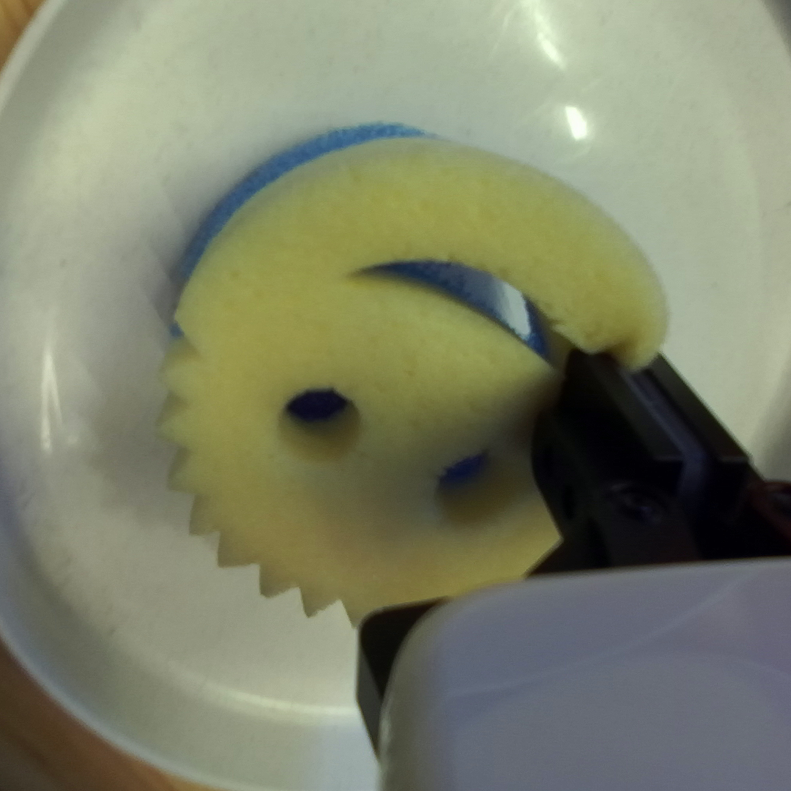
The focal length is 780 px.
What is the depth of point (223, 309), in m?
0.136
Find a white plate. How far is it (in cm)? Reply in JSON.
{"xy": [741, 119], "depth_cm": 19.5}
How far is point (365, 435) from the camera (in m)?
0.150
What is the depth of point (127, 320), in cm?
17.1
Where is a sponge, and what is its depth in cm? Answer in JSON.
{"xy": [355, 402], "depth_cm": 14.6}
